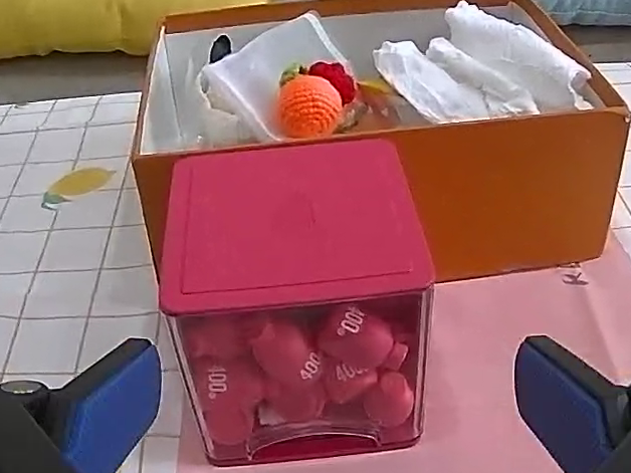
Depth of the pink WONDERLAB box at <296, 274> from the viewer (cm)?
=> around 32.1 cm
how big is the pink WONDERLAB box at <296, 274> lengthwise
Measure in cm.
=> around 16.6 cm
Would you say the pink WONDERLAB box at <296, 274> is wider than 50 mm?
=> yes
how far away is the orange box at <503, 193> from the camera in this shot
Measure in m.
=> around 0.441 m
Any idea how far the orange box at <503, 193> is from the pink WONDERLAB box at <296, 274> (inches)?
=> around 6.7 in
